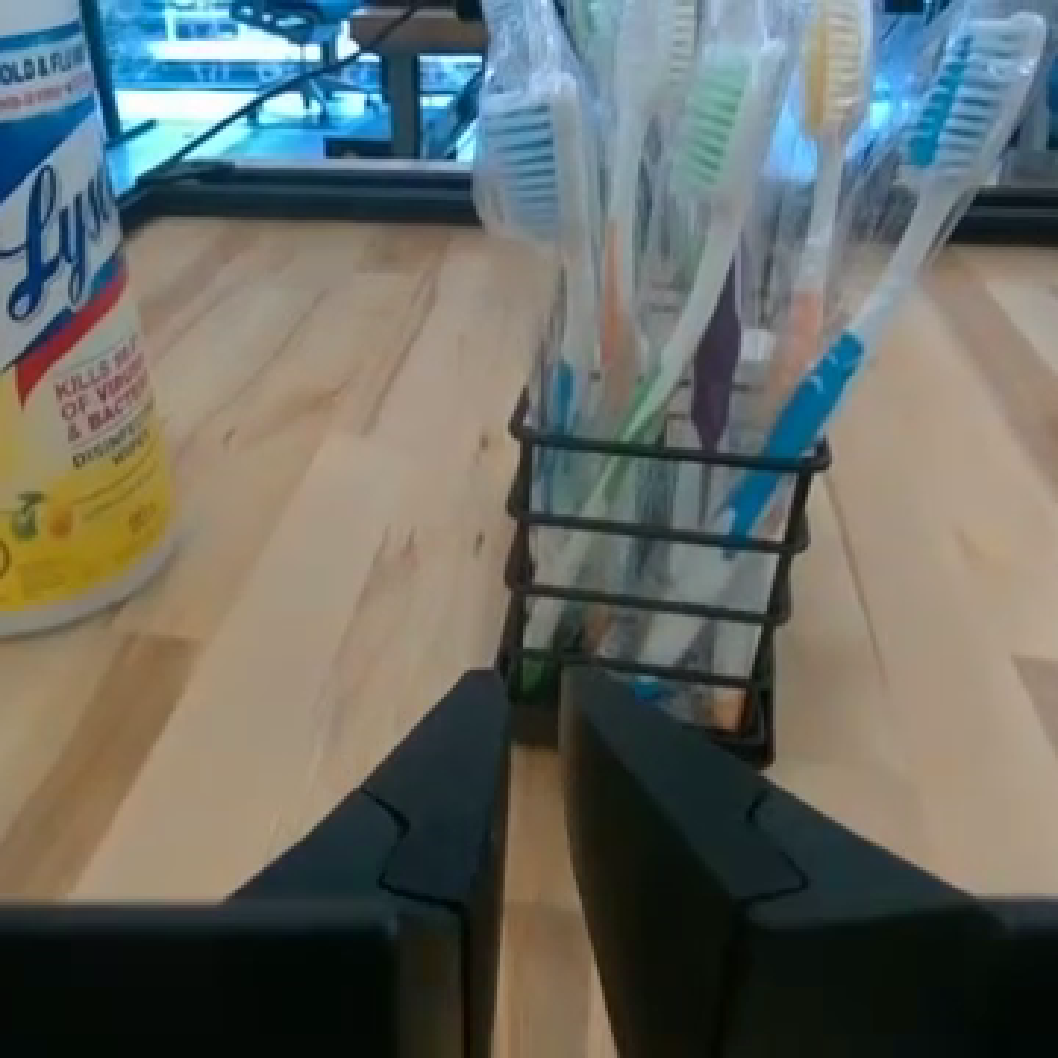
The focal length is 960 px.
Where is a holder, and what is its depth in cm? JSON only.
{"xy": [536, 718], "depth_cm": 28.3}
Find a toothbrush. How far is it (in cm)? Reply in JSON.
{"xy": [985, 77], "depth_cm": 16.7}
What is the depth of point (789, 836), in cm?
6.7
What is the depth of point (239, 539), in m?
0.373
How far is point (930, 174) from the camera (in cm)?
17.7
